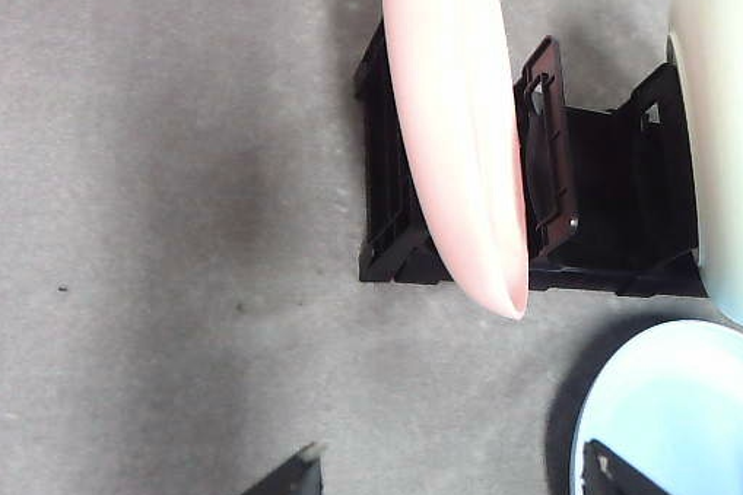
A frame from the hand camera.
To reach the black rack @ (x=603, y=202), the hand has to go right.
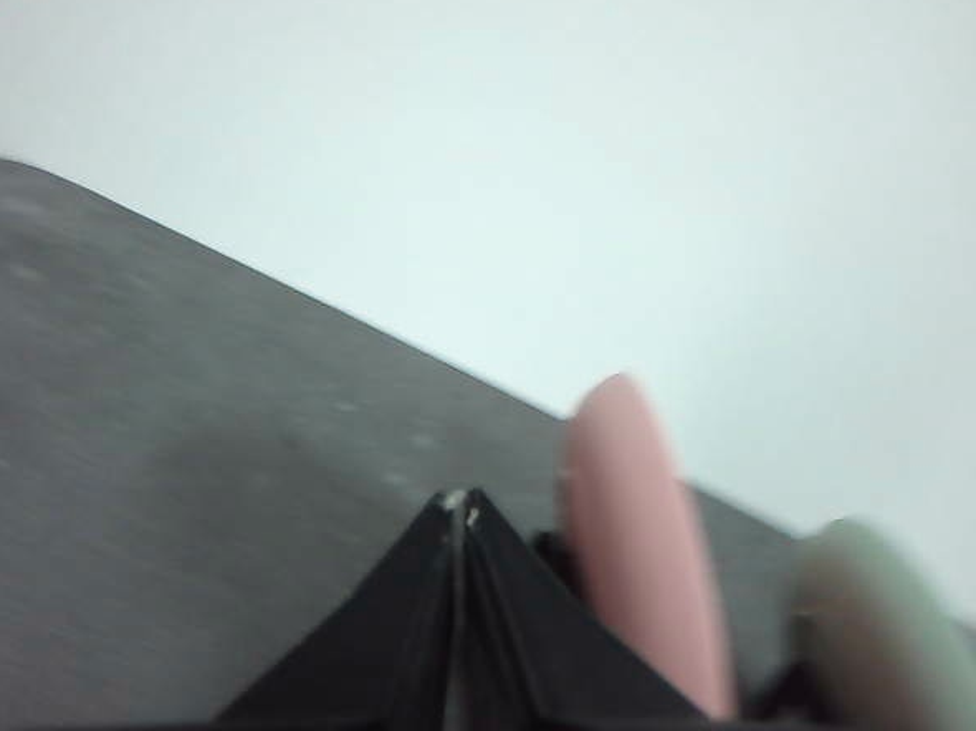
To reach the pink plate @ (x=637, y=541), the hand has to go right.
